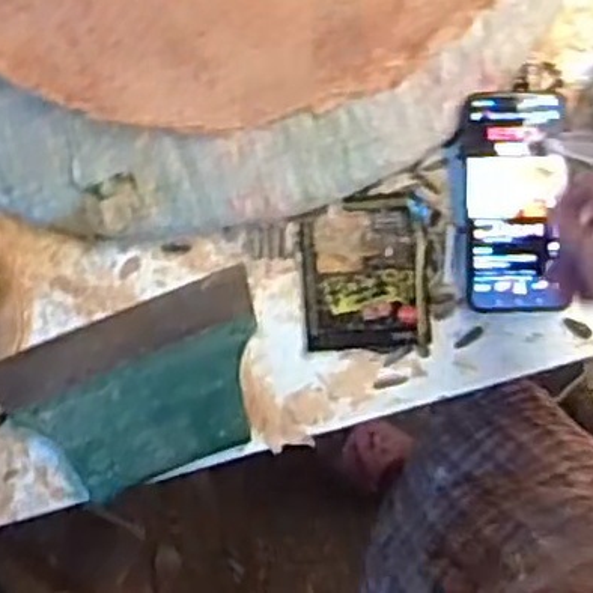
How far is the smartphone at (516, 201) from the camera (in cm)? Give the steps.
Edge pixels: (506, 91), (512, 311)
Actual size across the view: about 16.1 cm
Size in pixels = sqrt((512 - 506)^2 + (311 - 91)^2) = 220 px
Focal length: about 990 px
Distance from the camera = focal length * actual size / size in pixels = 990 * 16.1 / 220 = 72.5 cm
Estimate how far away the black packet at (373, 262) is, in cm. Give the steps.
Edge pixels: (368, 195), (368, 350)
Actual size across the view: about 11.5 cm
Size in pixels = 350 - 195 = 155 px
Distance from the camera = focal length * actual size / size in pixels = 990 * 11.5 / 155 = 73.5 cm
